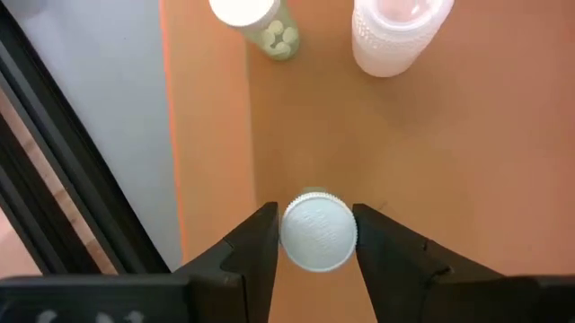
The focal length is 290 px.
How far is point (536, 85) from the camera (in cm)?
14.3
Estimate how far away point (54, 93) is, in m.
0.201
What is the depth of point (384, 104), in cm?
15.9
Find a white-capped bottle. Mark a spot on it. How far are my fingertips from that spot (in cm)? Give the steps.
Where the fingertips would meet: pixel (317, 215), depth: about 11.0 cm
White-capped bottle: pixel (318, 231), depth: about 9.3 cm
Ahead = object depth - fingertip depth = 9.3 - 11.0 = -1.7 cm
Right of the fingertips: about -0.1 cm
Down from the fingertips: about 0.2 cm
Total distance = sqrt(ahead^2 + right^2 + down^2) = sqrt((-1.7)^2 + (-0.1)^2 + 0.2^2) = 1.7 cm
